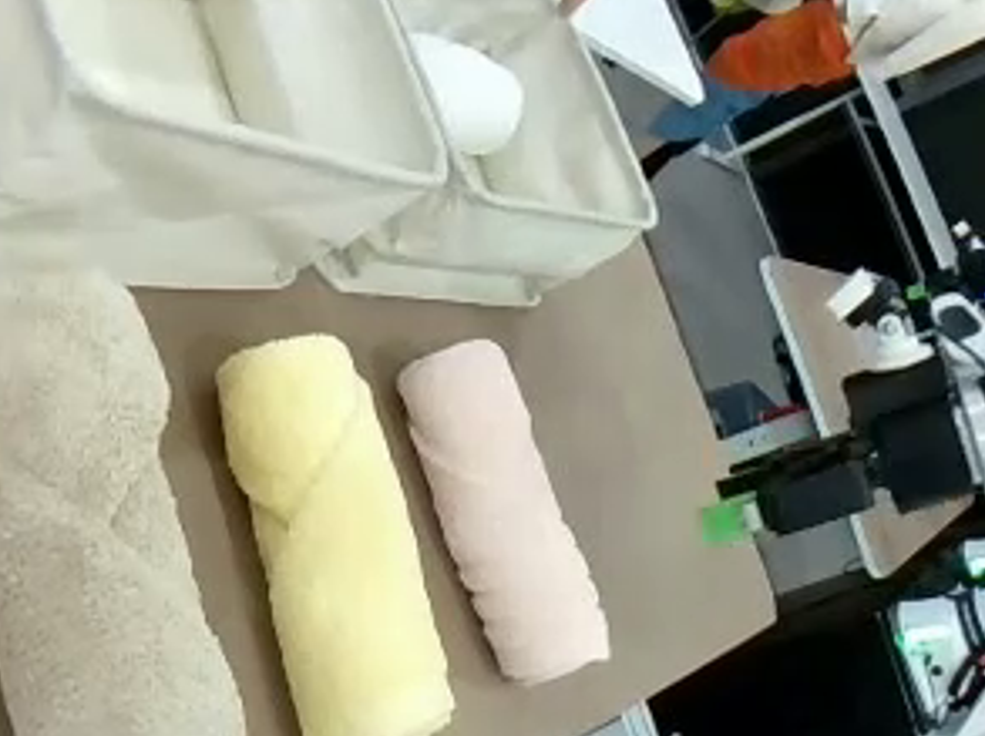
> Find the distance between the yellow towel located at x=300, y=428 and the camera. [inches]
23 inches
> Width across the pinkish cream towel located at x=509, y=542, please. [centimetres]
7 centimetres
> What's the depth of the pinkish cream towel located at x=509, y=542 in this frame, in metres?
0.74 metres
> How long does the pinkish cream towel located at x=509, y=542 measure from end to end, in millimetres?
213 millimetres
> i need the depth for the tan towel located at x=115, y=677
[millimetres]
422 millimetres
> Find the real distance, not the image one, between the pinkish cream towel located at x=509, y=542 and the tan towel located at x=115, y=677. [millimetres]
354 millimetres
